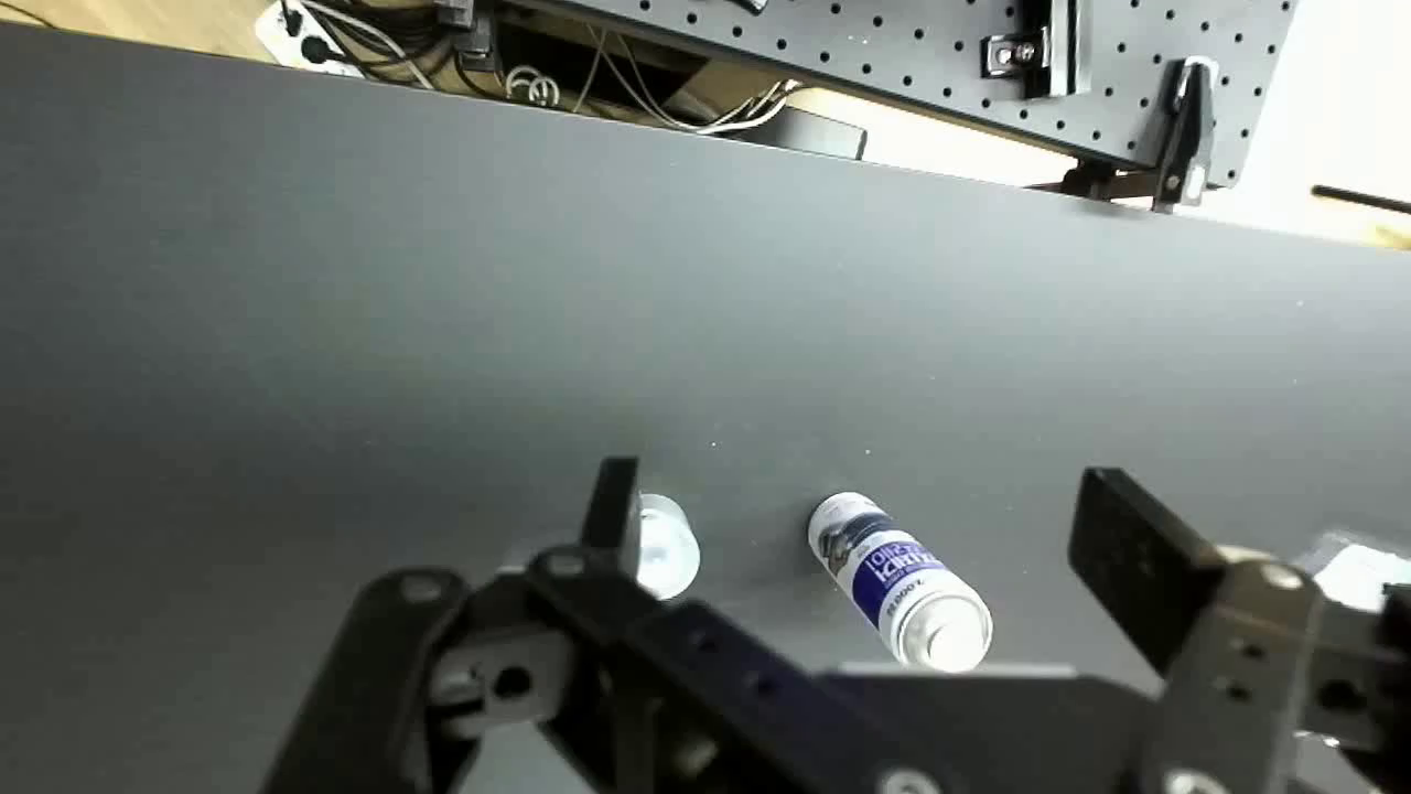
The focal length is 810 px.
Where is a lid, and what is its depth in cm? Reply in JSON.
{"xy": [667, 549], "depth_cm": 54.0}
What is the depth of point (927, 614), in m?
0.464
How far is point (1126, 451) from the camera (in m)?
0.671
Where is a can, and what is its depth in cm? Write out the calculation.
Pixel: (897, 586)
Endpoints: (866, 621), (928, 551)
Apparent size = √((928 - 866)² + (621 - 551)²) = 94 px
True size ≈ 5.9 cm
Distance = focal length × true size / apparent size = 810 × 5.9 / 94 = 50.8 cm
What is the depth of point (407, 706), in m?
0.087
